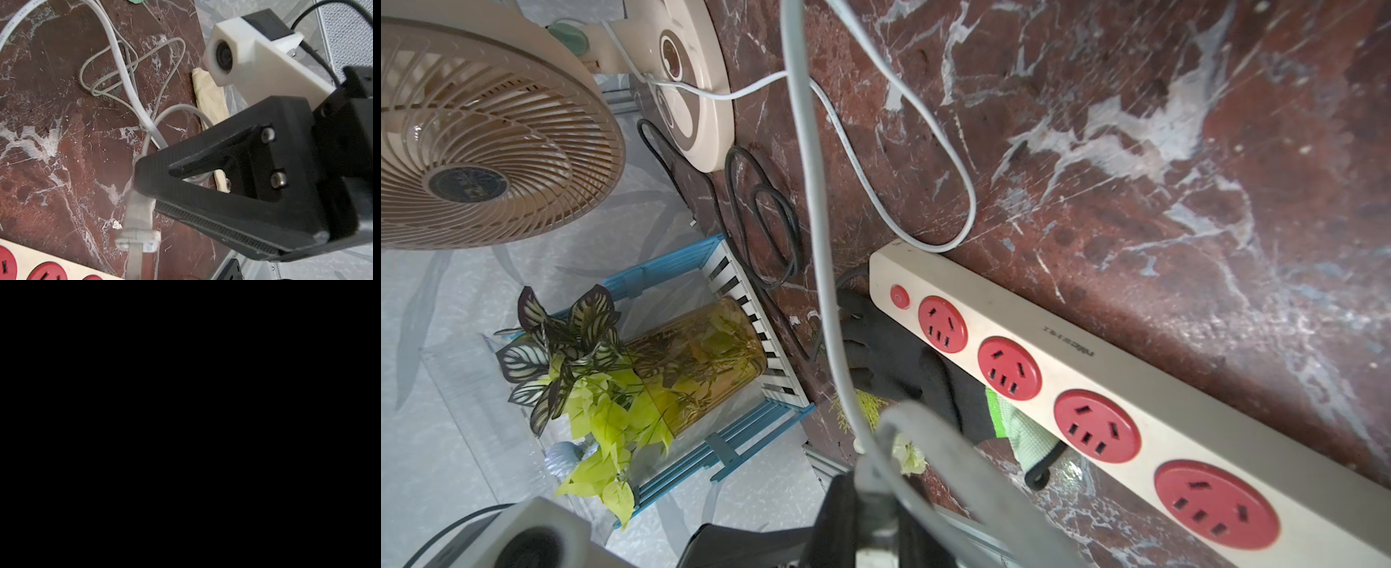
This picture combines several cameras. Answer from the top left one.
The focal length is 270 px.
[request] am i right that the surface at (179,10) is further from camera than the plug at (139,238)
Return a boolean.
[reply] true
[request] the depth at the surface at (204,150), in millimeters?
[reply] around 134 mm
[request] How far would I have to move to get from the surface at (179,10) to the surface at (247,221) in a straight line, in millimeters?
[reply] around 518 mm
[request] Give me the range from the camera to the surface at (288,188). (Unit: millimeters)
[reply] around 121 mm
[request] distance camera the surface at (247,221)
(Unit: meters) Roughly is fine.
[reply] around 0.12 m
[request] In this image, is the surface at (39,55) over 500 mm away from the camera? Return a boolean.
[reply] false
